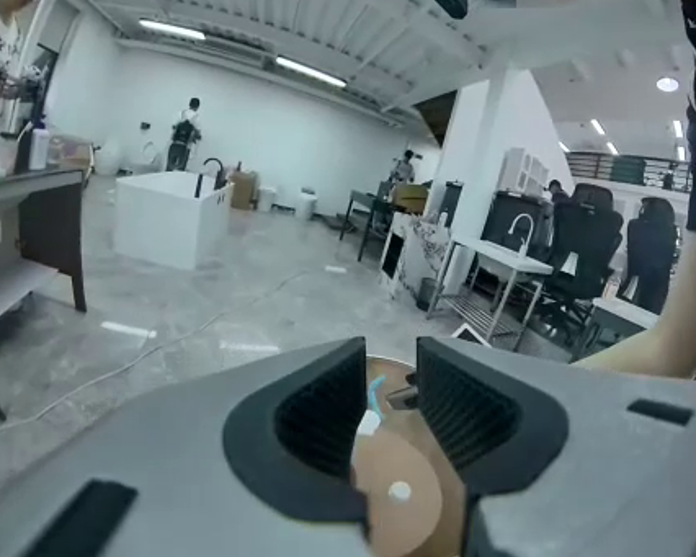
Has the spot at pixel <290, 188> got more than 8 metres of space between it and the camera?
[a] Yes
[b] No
b
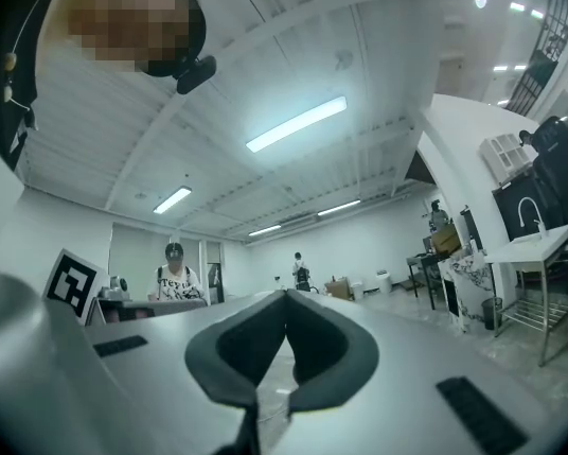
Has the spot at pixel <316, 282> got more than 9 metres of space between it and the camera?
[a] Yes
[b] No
b
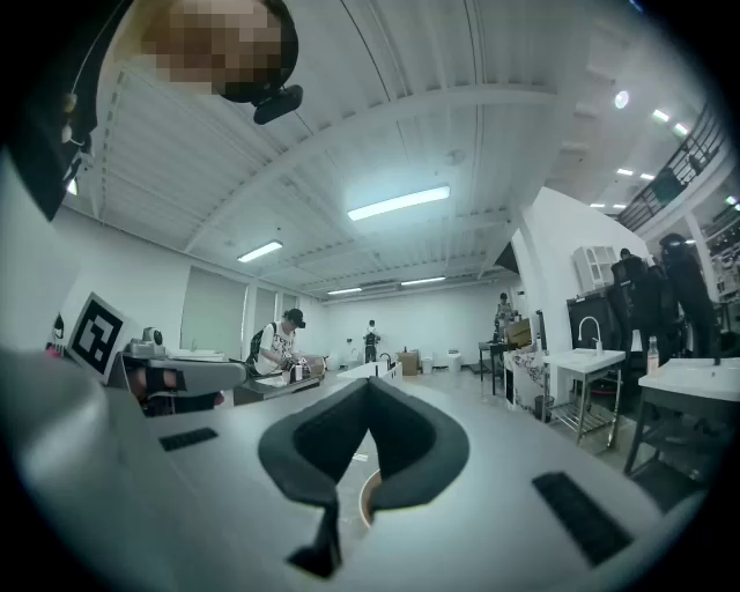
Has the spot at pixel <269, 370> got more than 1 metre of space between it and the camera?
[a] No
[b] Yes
b
